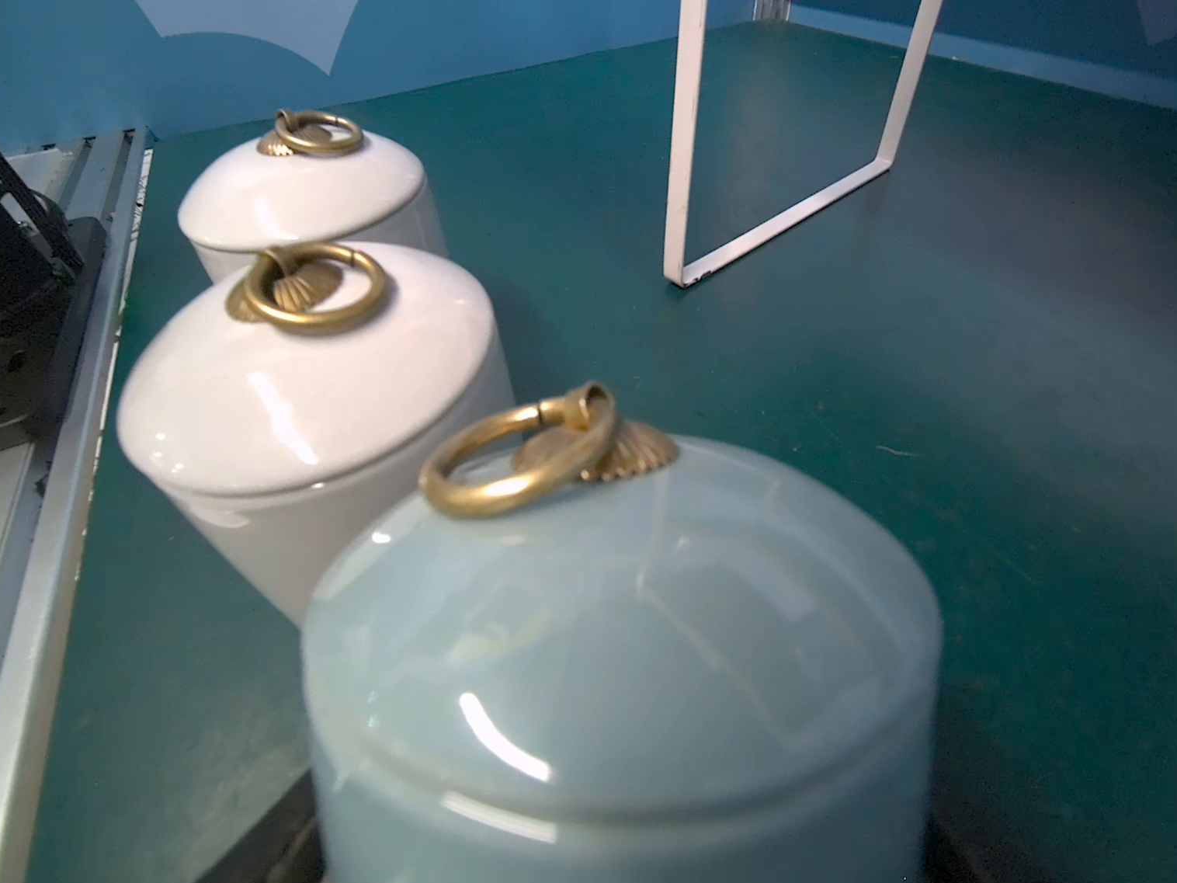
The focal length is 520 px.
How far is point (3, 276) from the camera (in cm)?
24.3
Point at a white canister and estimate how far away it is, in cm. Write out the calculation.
Location: (315, 182)
Endpoints: (181, 204), (425, 175)
Size in pixels = sqrt((425 - 181)^2 + (204 - 175)^2) = 246 px
True size ≈ 7.6 cm
Distance from the camera = focal length * true size / size in pixels = 520 * 7.6 / 246 = 16.1 cm
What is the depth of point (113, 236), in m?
0.33
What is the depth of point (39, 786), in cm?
13.1
